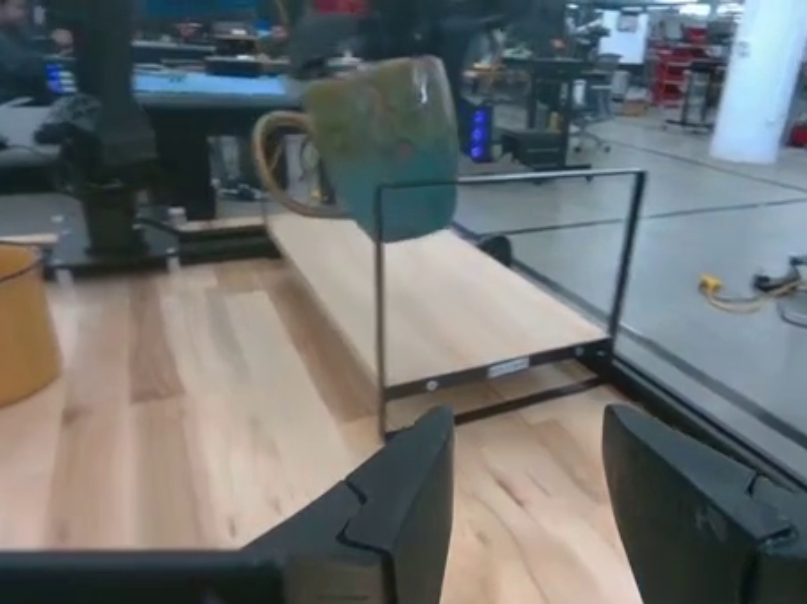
If the speckled olive-and-teal glazed mug at [377, 119] slid into the black frame bar at [592, 352], which way would the black frame bar at [592, 352] get knocked from the camera's view, left or right?
[A] right
[B] left
-> A
If the black frame bar at [592, 352] got shoved away from the speckled olive-and-teal glazed mug at [377, 119], would it move to the right from the camera's view?
[A] no
[B] yes
-> B
